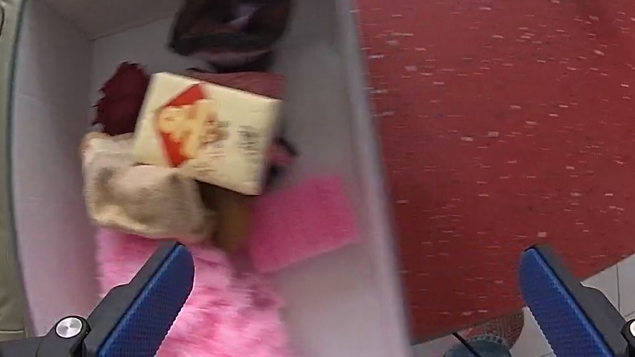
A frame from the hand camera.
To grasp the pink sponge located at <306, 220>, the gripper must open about 4.5 centimetres.
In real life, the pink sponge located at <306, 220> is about 6.7 centimetres long.
